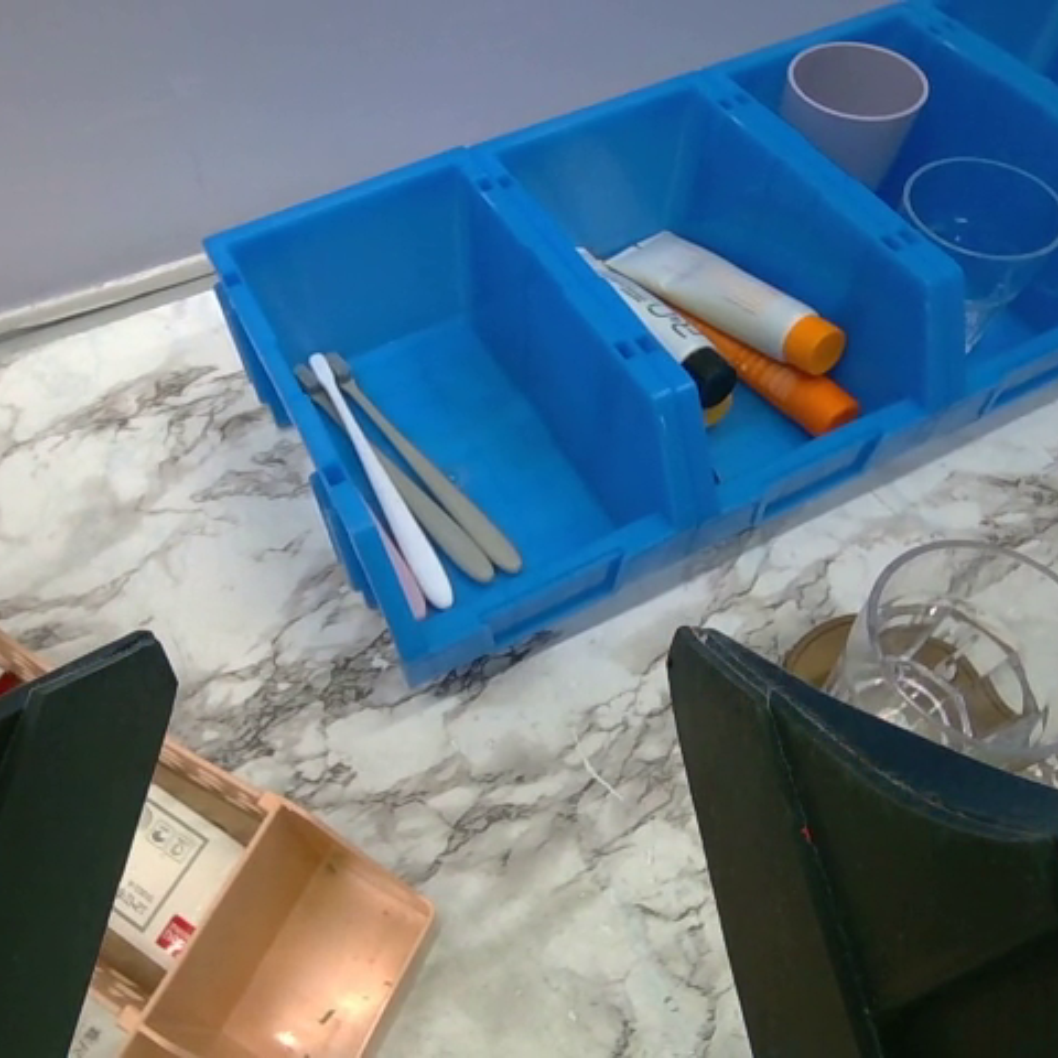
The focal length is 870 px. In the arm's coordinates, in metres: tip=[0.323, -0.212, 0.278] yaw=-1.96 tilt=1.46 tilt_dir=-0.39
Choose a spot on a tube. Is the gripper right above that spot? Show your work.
Tube: pixel (679, 270)
Where the gripper would land: (464, 926)
Gap right in the image ≈ 0.140 m
Gap up in the image ≈ 0.365 m
Image right, in the arm's axes = (cos(yaw), sin(yaw)) = (cos(-1.96), sin(-1.96)) = (-0.379, -0.925)
Image up, in the arm's axes = (-sin(yaw), cos(yaw)) = (0.925, -0.379)
Move = gap right × image right + gap up × image up = 0.140 × (-0.379, -0.925) + 0.365 × (0.925, -0.379) = (0.285, -0.268) m
New position = tip + move = (0.323, -0.212) + (0.285, -0.268) = (0.608, -0.480) m
Distance to move = √(0.285² + (-0.268)²) = 0.391 m
Lined up (within 0.02 m)? 0.391 ≥ 0.02, so no
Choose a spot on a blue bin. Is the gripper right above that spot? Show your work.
Blue bin: pixel (439, 274)
Where the gripper would land: (464, 926)
Gap right in the image ≈ -0.007 m
Gap up in the image ≈ 0.353 m
Image right, in the arm's axes = (cos(yaw), sin(yaw)) = (cos(-1.96), sin(-1.96)) = (-0.379, -0.925)
Image up, in the arm's axes = (-sin(yaw), cos(yaw)) = (0.925, -0.379)
Move = gap right × image right + gap up × image up = -0.007 × (-0.379, -0.925) + 0.353 × (0.925, -0.379) = (0.329, -0.127) m
New position = tip + move = (0.323, -0.212) + (0.329, -0.127) = (0.652, -0.339) m
Distance to move = √(0.329² + (-0.127)²) = 0.353 m
Lined up (within 0.02 m)? 0.353 ≥ 0.02, so no
